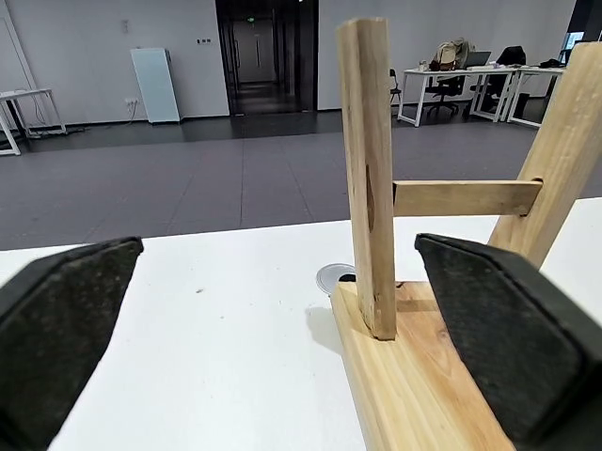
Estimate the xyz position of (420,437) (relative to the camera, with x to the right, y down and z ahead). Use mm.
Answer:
(77, 126, 178)

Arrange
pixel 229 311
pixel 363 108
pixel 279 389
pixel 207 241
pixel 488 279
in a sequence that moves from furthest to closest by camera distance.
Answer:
pixel 207 241
pixel 229 311
pixel 279 389
pixel 363 108
pixel 488 279

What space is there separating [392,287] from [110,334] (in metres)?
0.186

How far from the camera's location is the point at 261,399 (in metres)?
0.222

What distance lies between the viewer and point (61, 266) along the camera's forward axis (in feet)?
0.211

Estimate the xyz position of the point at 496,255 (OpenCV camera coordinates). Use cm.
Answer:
(4.7, 0.5, 6.8)

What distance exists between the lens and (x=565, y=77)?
189 millimetres

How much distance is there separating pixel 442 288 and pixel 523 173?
0.691 ft

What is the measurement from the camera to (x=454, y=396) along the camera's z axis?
199 mm

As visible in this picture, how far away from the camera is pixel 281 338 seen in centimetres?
27.1

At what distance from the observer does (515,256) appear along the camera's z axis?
67mm

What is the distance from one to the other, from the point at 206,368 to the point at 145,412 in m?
0.051

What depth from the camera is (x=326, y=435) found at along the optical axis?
199 mm

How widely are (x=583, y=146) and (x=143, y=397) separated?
1.196ft

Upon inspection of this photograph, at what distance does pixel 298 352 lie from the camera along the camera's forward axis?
257mm

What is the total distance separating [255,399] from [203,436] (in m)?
0.042

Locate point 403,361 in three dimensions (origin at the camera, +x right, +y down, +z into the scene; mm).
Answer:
(85, 99, 225)

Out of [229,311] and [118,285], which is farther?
[229,311]

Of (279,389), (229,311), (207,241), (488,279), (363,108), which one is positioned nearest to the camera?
(488,279)

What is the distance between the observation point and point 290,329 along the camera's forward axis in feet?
0.924

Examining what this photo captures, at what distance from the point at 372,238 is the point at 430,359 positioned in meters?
0.112

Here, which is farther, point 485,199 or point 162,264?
point 162,264

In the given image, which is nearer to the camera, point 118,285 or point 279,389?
point 118,285
